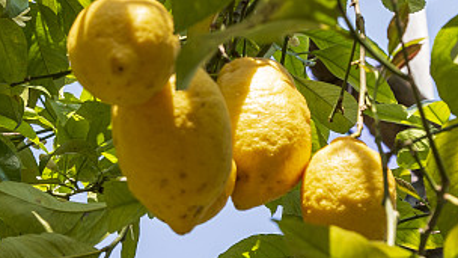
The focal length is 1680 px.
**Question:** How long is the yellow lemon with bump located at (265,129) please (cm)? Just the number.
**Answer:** 8.2

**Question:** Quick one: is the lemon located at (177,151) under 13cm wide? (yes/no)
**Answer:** Yes

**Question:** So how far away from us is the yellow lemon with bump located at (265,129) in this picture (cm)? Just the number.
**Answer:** 95.9

